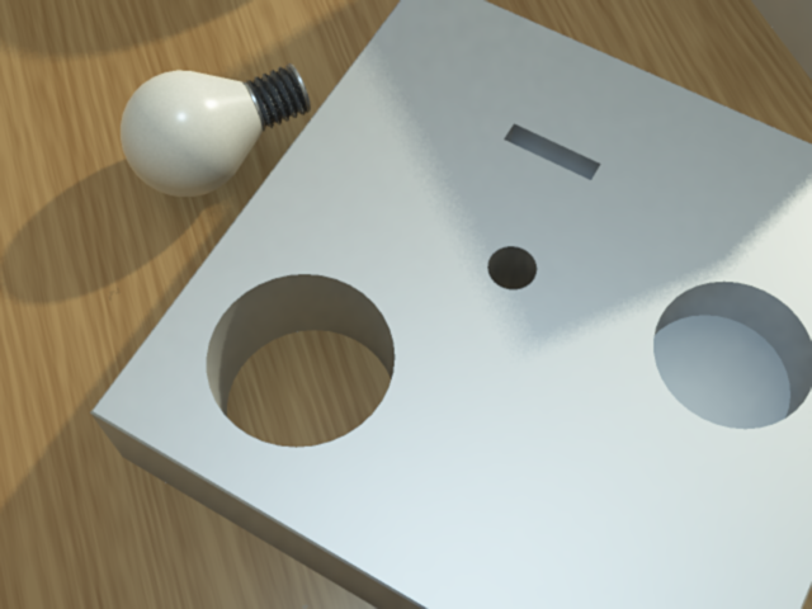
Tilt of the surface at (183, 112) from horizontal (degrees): 18
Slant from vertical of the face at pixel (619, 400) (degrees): 90
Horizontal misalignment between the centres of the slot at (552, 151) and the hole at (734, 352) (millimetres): 63
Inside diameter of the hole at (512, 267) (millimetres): 11
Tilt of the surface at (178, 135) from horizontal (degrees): 36
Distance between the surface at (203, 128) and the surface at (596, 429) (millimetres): 118
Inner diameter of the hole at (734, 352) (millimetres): 35
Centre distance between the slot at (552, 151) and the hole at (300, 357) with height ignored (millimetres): 78
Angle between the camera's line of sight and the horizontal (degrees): 64
